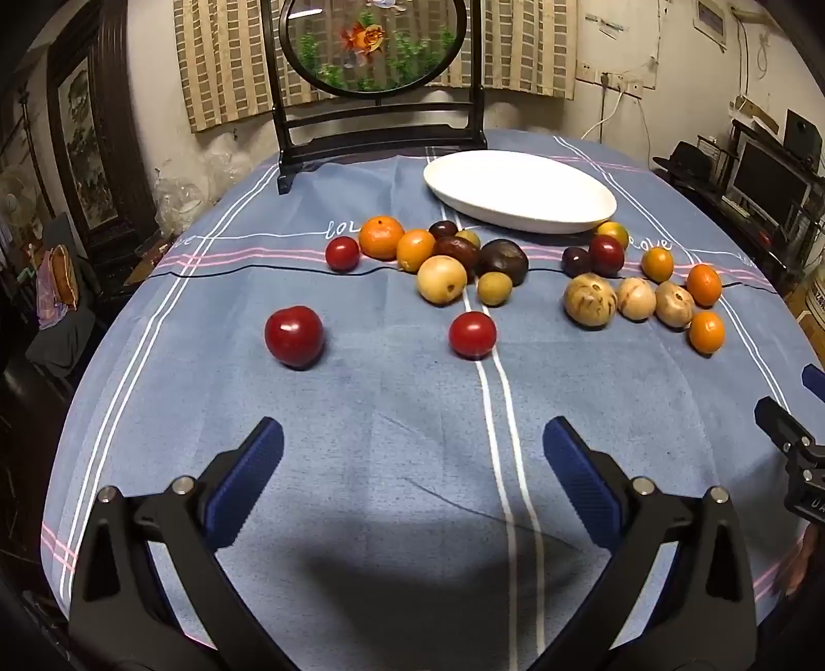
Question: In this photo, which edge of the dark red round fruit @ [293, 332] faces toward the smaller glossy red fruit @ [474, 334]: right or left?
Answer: Right.

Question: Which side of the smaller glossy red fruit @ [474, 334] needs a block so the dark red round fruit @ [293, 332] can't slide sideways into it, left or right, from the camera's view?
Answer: Left.

